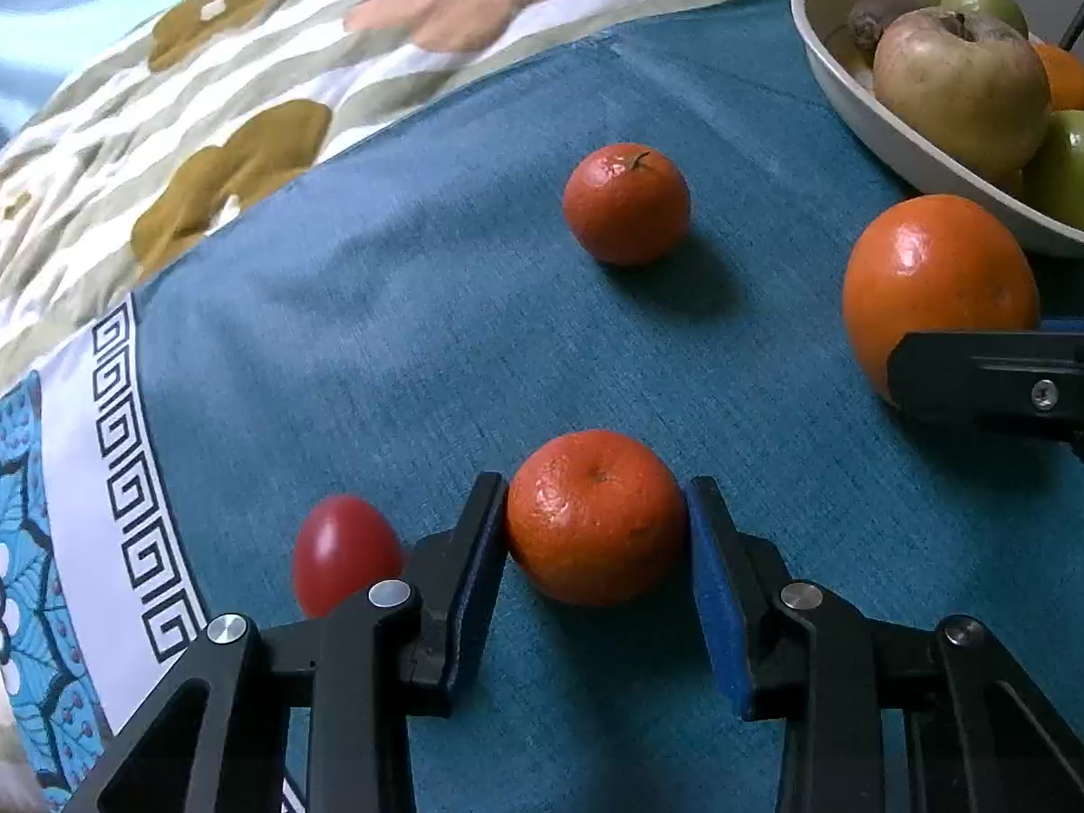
- When the orange at pixel <593, 507> is moved over to the blue cloth at pixel <401, 323>, does it end up farther from the camera or closer to it?
- Farther.
- In the image, is the large green apple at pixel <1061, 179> up or down from the orange at pixel <593, 507>?
- Up.
- If the large green apple is your reference, is the blue cloth at pixel <401, 323> up or down in this image?
- Down.
